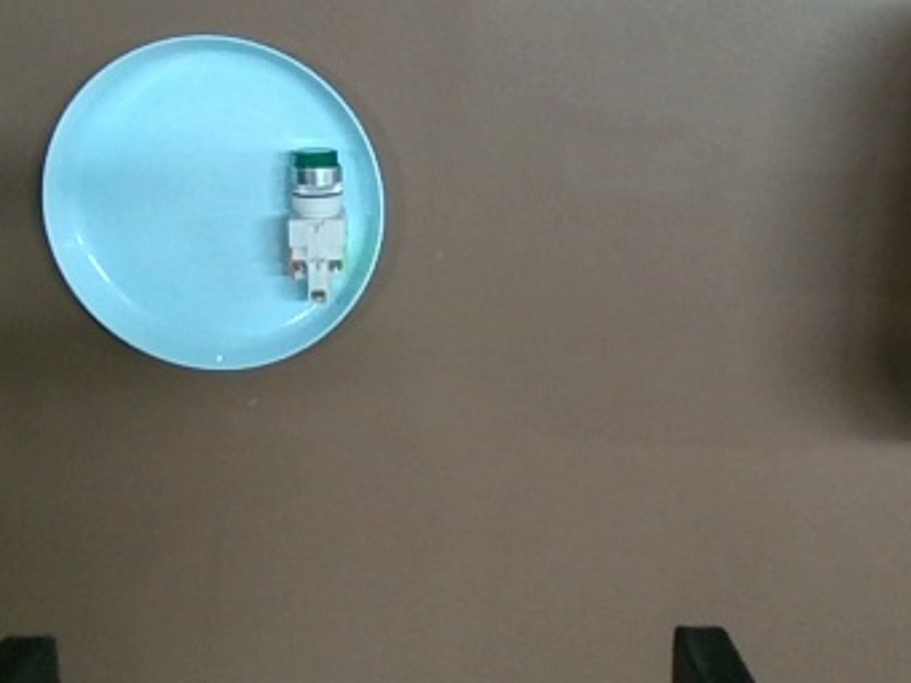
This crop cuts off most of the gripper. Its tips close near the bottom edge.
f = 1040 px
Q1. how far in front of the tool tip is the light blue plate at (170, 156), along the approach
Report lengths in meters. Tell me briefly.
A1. Close to 0.415 metres.

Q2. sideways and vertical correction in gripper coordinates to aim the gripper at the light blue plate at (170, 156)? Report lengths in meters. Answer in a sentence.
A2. It's 0.137 metres left and 0.084 metres up in the gripper's frame.

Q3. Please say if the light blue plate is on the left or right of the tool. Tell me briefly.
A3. Going by the photo, left.

